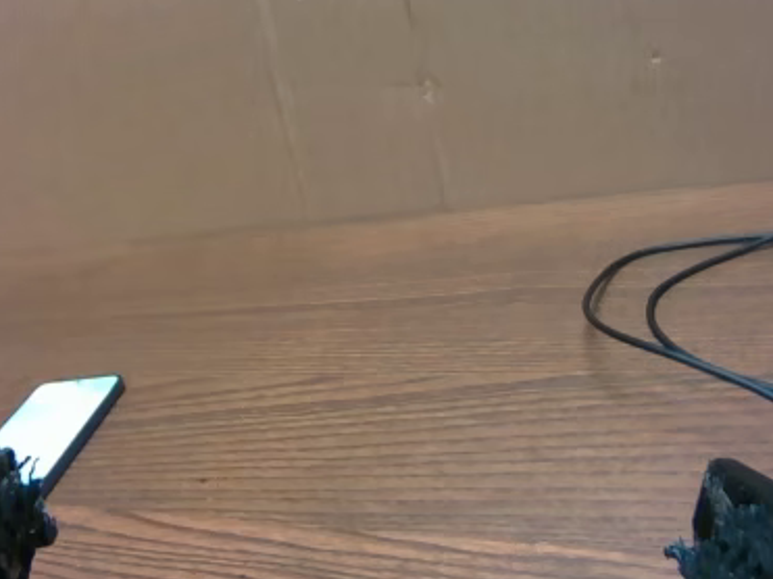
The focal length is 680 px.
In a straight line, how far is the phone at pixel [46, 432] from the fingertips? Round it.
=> It measures 17 inches.
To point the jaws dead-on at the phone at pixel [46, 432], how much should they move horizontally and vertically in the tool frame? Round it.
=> It's 9 inches left and 9 inches down in the gripper's frame.
